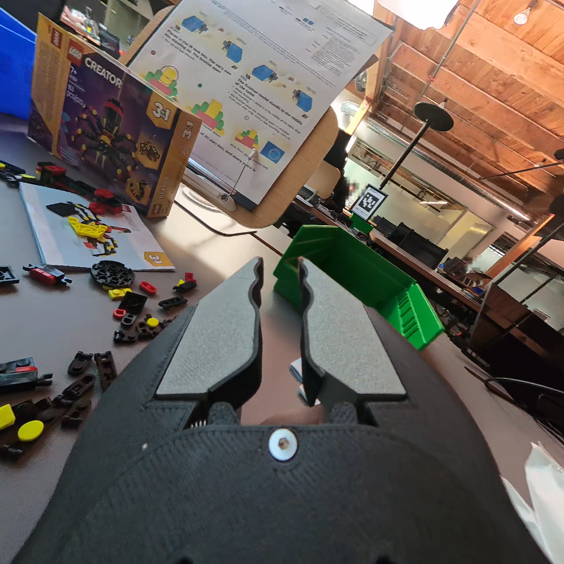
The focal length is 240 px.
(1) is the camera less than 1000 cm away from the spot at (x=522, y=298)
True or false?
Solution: true
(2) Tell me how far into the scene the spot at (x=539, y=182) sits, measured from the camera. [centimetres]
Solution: 494.8 cm
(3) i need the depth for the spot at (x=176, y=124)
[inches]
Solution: 10.6 in
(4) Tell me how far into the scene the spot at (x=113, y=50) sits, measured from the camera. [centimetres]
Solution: 390.3 cm
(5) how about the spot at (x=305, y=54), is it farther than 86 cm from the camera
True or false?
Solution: false
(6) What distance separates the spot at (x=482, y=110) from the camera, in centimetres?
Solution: 410.7 cm
